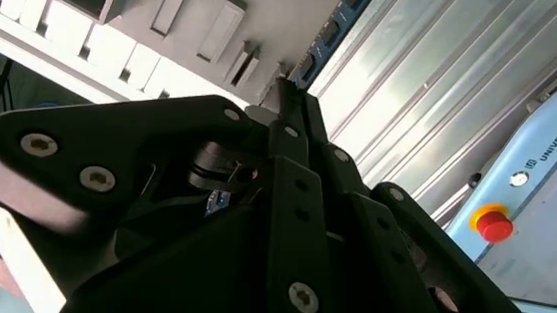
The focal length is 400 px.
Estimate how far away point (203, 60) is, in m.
0.335
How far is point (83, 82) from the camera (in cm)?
36.6
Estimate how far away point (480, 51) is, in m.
0.344
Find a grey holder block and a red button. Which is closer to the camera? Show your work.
Grey holder block: at (100, 2), depth ≈ 30.9 cm
Red button: at (495, 226), depth ≈ 36.1 cm
Comparison: 30.9 < 36.1
Answer: grey holder block
